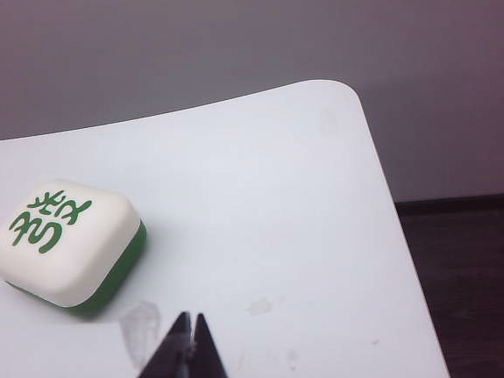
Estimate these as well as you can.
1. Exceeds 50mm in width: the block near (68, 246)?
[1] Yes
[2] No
[1] Yes
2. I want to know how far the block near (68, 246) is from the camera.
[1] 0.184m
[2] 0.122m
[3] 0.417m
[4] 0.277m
[4] 0.277m
